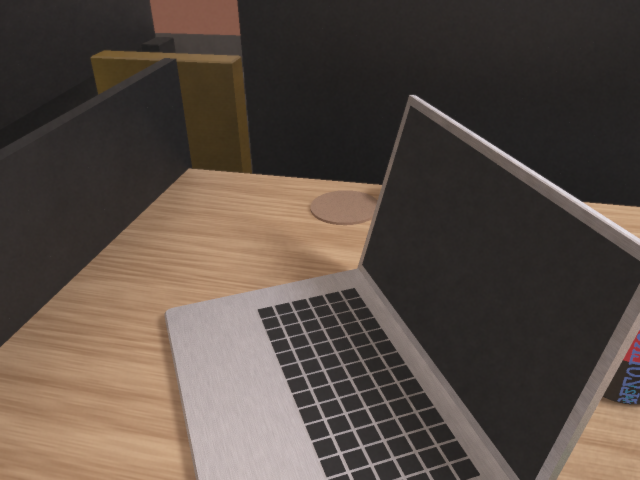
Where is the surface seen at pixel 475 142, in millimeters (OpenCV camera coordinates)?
(133, -84, 528)

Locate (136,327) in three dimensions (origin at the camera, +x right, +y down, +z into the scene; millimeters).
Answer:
(-196, 93, 656)

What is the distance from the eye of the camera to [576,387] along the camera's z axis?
411 mm

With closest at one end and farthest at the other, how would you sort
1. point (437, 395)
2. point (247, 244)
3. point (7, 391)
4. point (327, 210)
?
point (437, 395) < point (7, 391) < point (247, 244) < point (327, 210)

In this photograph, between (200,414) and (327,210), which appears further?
(327,210)

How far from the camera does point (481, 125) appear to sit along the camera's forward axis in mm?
1183

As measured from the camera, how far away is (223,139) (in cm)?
168.7

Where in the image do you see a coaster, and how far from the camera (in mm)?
[344,207], 869 mm

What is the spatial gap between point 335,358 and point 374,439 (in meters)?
0.10

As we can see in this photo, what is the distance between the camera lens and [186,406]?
54.0cm

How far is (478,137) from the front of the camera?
53.0 cm

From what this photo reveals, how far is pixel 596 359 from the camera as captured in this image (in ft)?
1.30

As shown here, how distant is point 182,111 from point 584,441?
2.402 ft

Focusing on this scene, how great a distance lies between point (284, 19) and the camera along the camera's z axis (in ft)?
3.86

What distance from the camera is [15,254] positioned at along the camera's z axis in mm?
641

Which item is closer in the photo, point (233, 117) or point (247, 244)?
point (247, 244)

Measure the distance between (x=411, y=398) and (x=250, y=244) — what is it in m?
0.34

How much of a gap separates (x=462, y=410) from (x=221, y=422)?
20.5 cm
